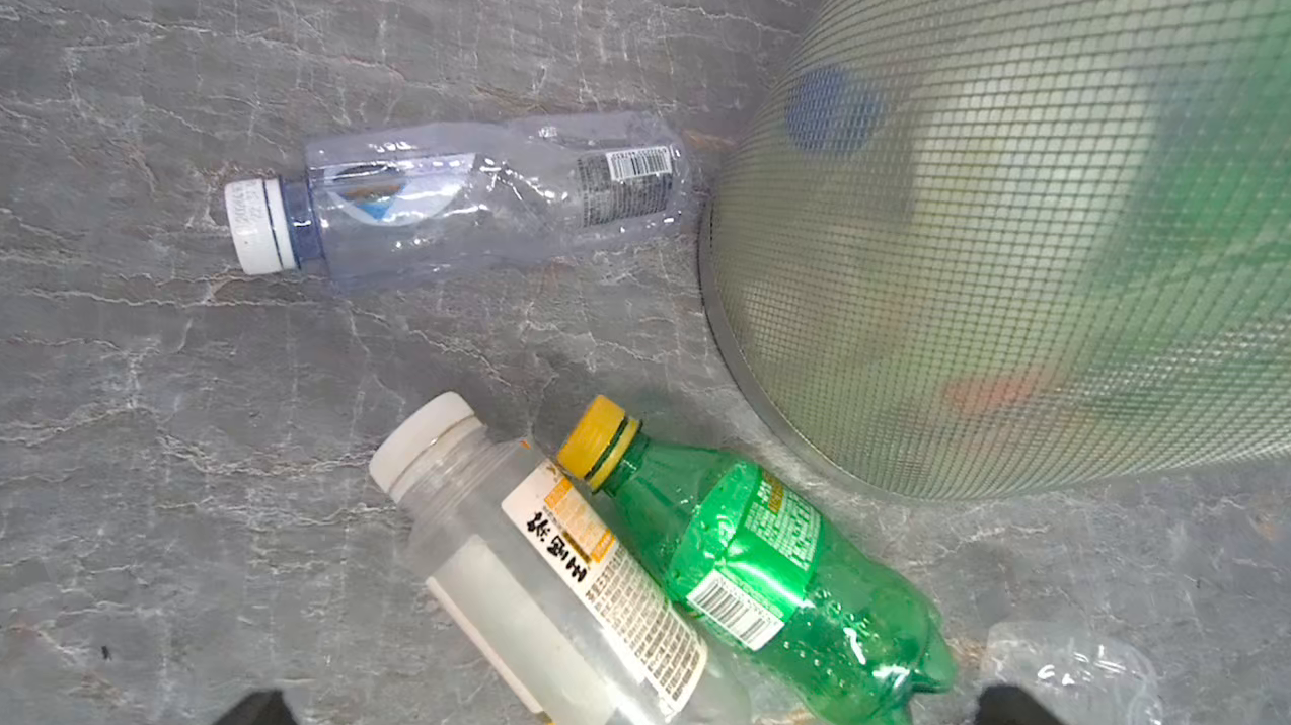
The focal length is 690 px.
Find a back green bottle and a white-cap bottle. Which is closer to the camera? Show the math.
Back green bottle: at (733, 542), depth ≈ 23.9 cm
White-cap bottle: at (550, 596), depth ≈ 21.7 cm
Compare the depths: 21.7 < 23.9
Answer: white-cap bottle
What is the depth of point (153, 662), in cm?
22.7
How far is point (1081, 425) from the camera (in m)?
0.209
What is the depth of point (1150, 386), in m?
0.185
